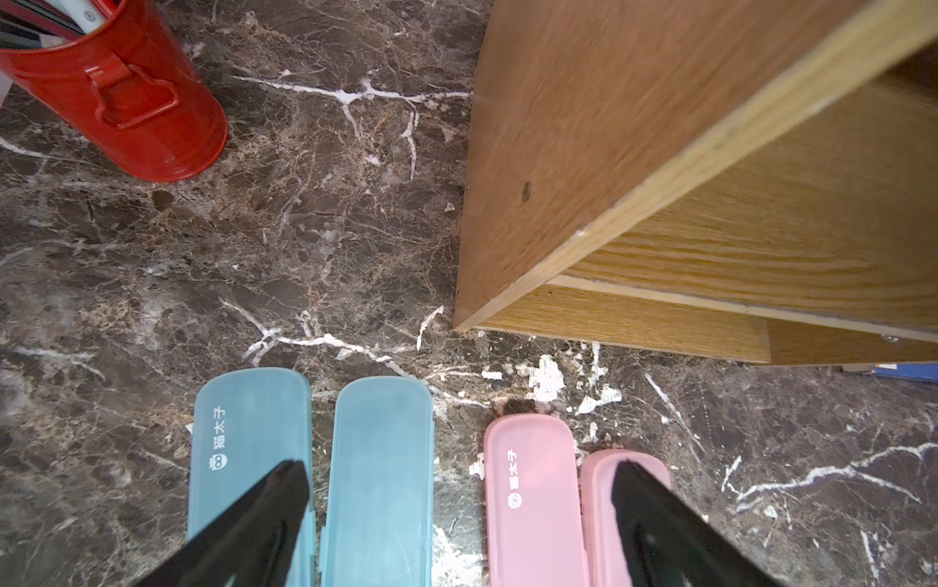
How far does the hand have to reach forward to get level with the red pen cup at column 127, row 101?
About 170 millimetres, forward only.
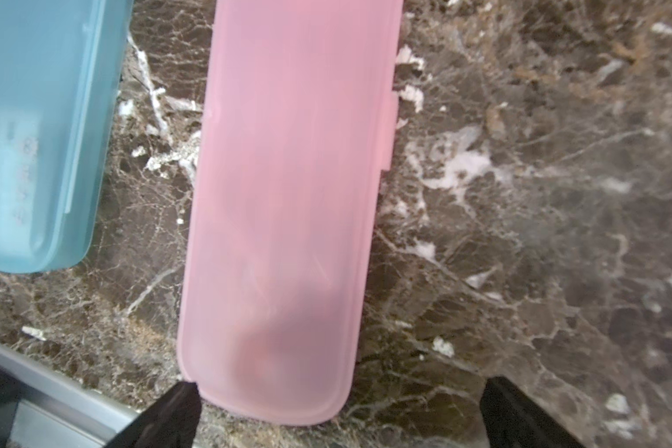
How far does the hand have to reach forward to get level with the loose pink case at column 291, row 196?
About 42 millimetres, forward only.
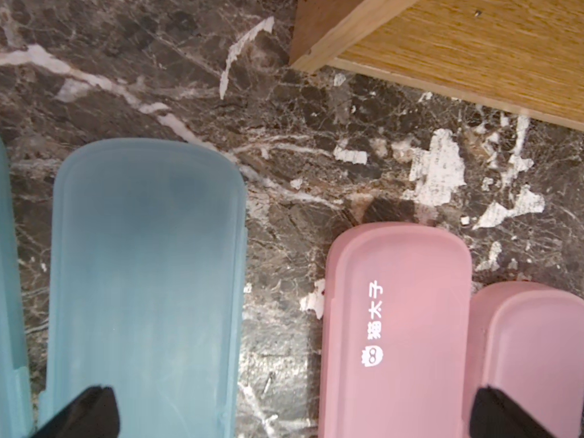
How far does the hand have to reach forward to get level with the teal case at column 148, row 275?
About 63 millimetres, forward only.
